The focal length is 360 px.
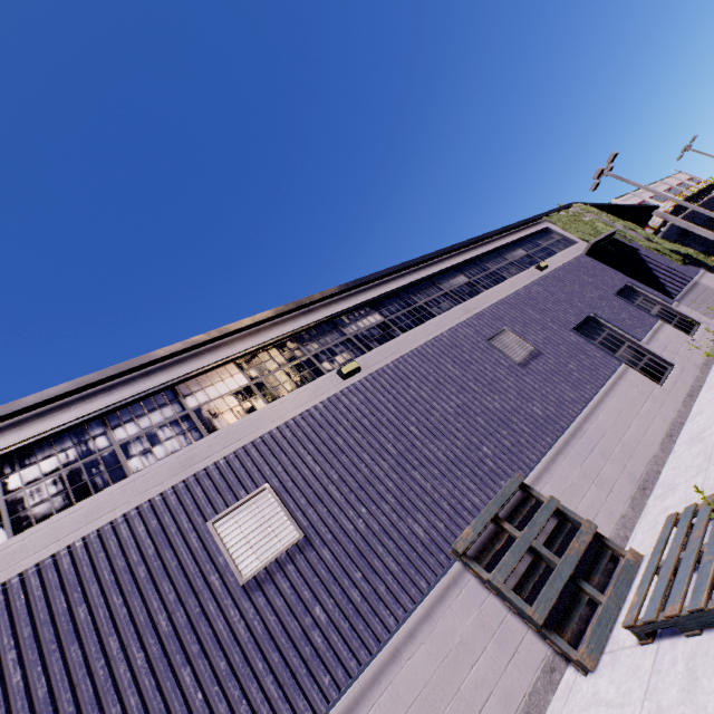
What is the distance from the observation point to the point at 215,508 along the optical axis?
5305mm

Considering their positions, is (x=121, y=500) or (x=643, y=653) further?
(x=121, y=500)

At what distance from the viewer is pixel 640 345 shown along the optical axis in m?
10.3

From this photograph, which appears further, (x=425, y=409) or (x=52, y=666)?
(x=425, y=409)

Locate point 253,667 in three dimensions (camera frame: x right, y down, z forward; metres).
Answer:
(-1.20, 3.62, 4.16)

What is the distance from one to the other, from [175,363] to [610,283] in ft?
46.0

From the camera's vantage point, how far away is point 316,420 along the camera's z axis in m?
6.67

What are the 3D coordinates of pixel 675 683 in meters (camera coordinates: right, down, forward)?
(2.81, 2.87, 3.14)

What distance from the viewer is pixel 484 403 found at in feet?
25.1

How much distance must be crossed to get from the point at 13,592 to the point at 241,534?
261 cm

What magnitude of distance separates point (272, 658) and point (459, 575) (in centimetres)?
270

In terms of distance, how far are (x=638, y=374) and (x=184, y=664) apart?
435 inches

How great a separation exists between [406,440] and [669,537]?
399cm

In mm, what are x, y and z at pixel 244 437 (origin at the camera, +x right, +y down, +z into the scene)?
(-1940, 1399, 6176)

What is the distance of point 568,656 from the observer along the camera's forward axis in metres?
4.33

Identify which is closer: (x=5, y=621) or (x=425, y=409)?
(x=5, y=621)

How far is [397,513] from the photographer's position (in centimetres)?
570

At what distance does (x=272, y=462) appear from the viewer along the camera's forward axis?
5949mm

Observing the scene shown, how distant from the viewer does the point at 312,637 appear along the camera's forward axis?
4441mm

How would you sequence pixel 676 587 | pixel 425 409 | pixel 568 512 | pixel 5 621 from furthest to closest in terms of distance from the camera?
1. pixel 425 409
2. pixel 568 512
3. pixel 5 621
4. pixel 676 587

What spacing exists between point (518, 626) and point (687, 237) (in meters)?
59.3

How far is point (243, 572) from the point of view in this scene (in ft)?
15.7

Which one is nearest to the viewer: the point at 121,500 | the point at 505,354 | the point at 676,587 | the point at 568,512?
the point at 676,587
